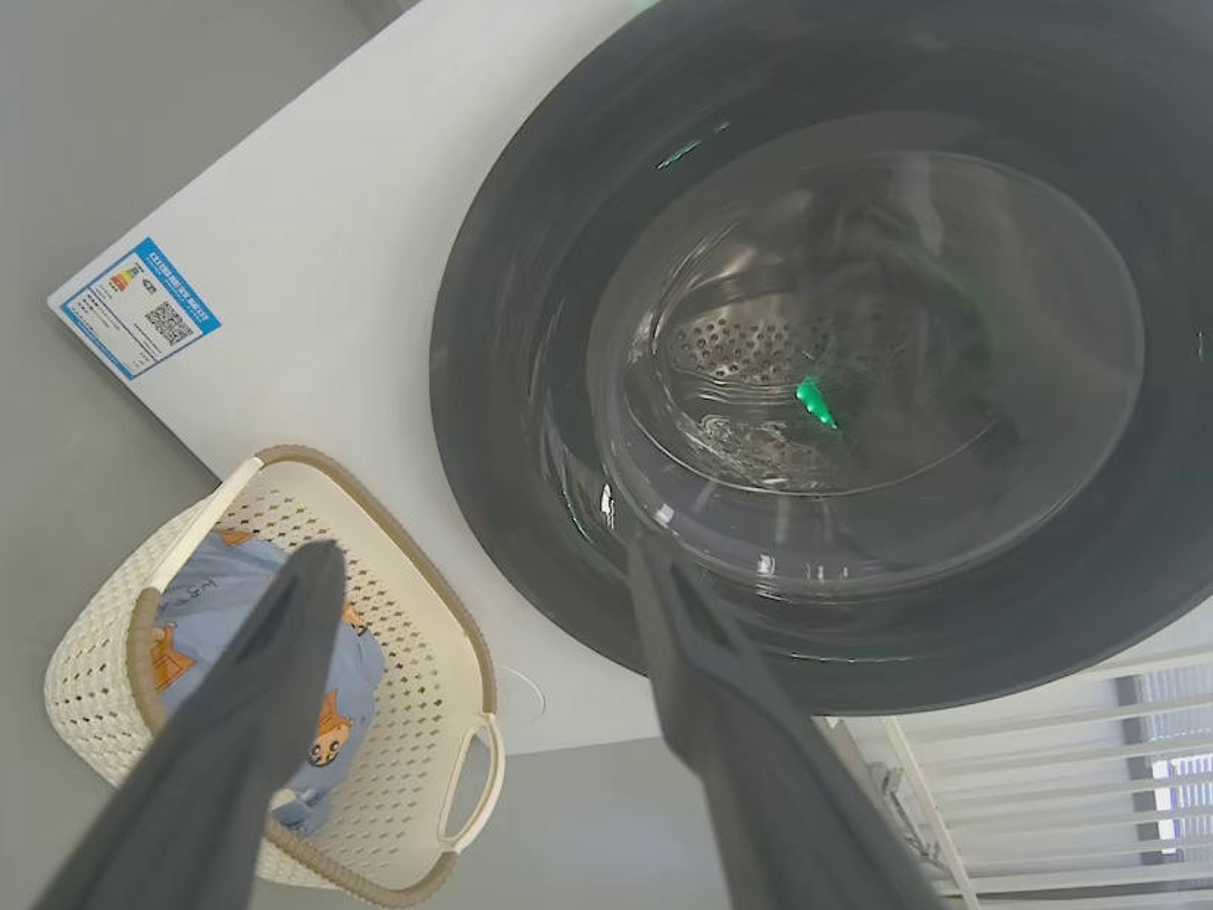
the blue label sticker at pixel (137, 309)_width - 6.3 cm.
the blue label sticker at pixel (137, 309) distance from viewpoint - 46.1 cm.
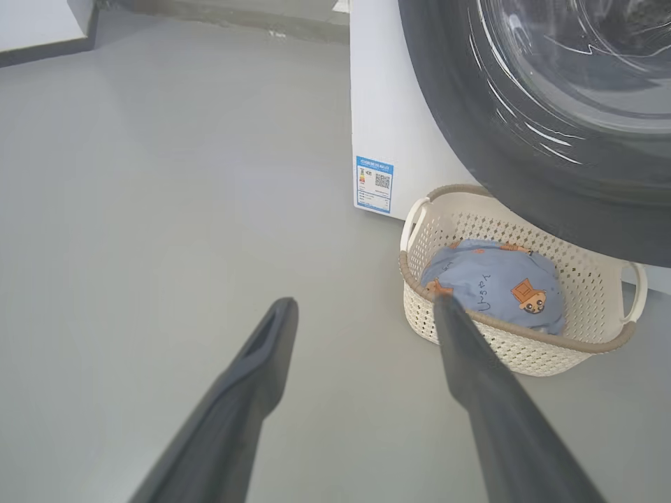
the blue label sticker at pixel (374, 173) distance from viewpoint - 56.7 cm.
